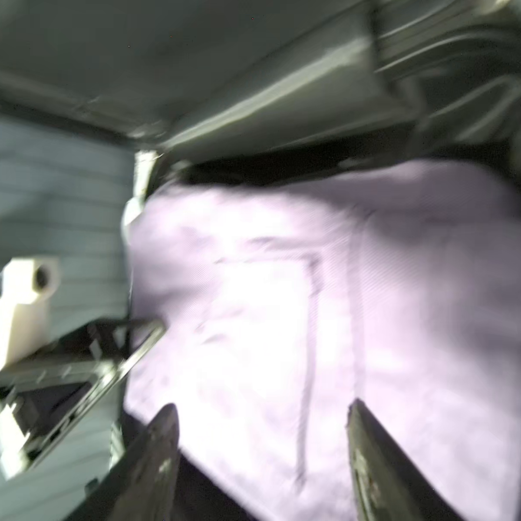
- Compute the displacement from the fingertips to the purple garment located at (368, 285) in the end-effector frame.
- 0.050 meters to the right; 0.014 meters up; 0.054 meters forward
